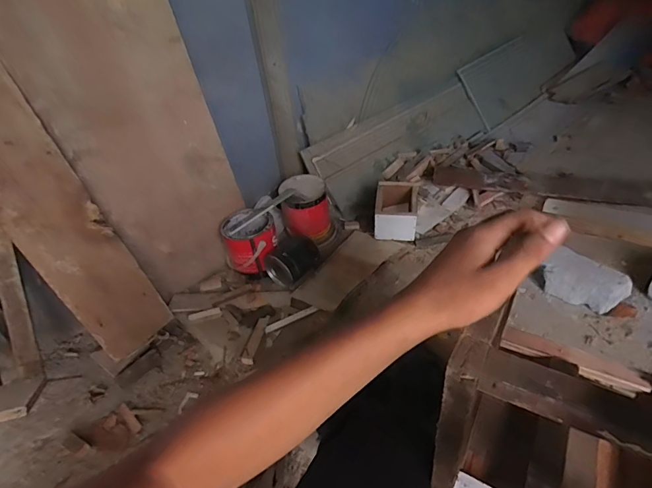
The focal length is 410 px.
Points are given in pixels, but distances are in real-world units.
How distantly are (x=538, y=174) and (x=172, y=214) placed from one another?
4.191ft

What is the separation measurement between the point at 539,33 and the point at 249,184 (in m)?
1.69

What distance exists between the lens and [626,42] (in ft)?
6.86

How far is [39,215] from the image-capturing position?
0.89 m

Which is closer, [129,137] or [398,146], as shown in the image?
[129,137]

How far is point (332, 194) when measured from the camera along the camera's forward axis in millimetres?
1396

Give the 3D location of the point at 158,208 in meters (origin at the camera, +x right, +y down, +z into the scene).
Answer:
(-0.450, -0.095, 1.111)

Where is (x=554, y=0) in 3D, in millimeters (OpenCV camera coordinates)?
(1113, -1183, 2009)

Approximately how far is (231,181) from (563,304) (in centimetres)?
93.6

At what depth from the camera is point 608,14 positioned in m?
2.11

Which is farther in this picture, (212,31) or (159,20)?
(212,31)

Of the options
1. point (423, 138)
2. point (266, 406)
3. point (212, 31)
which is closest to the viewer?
point (266, 406)

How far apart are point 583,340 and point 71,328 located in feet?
4.37

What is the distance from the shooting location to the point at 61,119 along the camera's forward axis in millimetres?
898

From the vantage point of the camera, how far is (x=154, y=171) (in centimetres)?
106.5

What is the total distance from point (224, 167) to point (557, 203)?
0.92 meters

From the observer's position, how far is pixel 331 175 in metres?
1.40

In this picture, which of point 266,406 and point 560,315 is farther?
point 560,315

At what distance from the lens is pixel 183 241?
117.9 centimetres

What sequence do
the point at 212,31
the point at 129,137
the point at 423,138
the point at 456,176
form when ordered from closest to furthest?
1. the point at 129,137
2. the point at 212,31
3. the point at 456,176
4. the point at 423,138

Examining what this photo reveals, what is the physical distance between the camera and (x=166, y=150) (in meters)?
1.06

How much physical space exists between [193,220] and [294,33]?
64.1 centimetres

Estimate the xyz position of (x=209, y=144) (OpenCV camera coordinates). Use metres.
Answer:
(-0.321, -0.274, 1.138)
